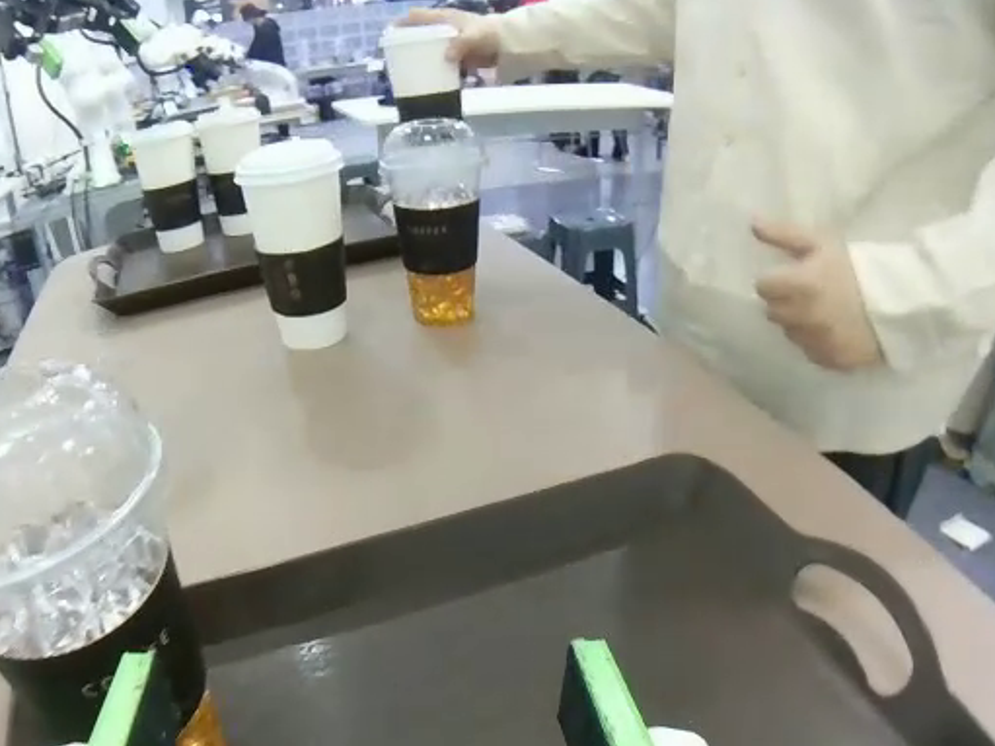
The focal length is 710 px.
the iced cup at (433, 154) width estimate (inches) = 2.7
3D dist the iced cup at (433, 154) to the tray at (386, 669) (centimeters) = 40.0
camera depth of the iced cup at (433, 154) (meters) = 0.532
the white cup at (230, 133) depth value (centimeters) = 82.0
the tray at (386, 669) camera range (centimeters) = 31.1
